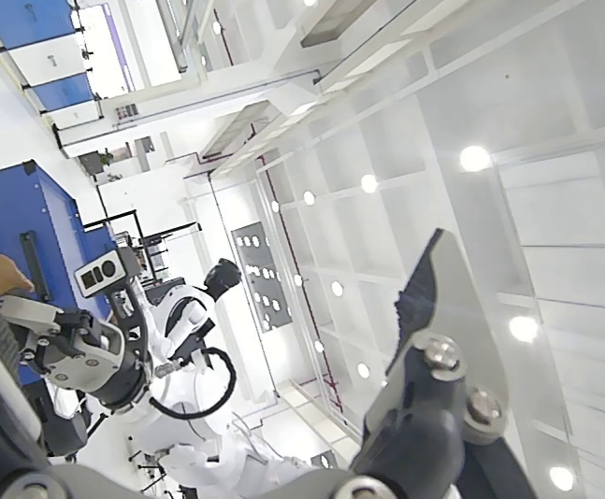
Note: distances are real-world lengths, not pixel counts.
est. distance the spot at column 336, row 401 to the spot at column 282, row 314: 1.65 m
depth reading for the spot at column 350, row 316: 7.15 m
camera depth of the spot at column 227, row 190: 6.88 m
